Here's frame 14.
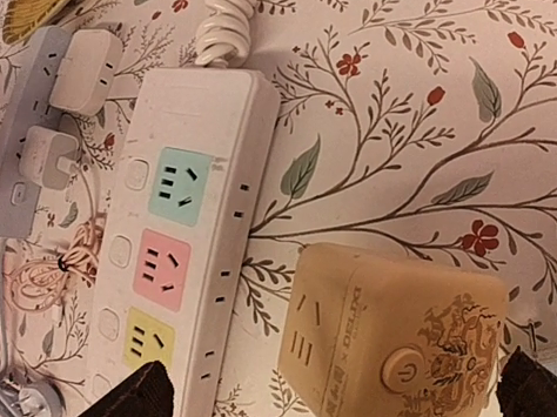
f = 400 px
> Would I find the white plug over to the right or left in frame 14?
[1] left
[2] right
1
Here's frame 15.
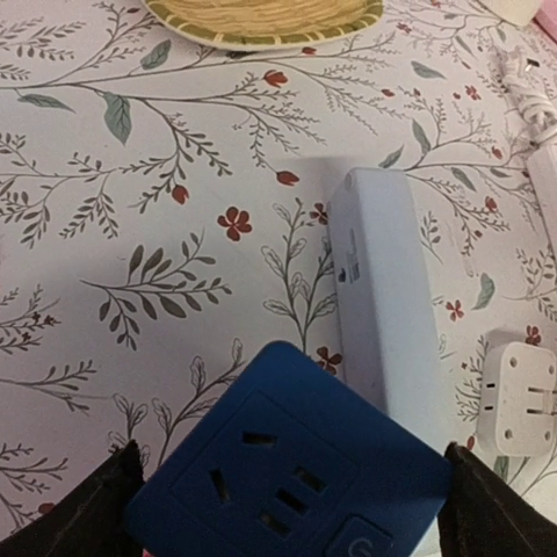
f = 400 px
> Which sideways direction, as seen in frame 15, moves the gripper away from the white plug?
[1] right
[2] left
2
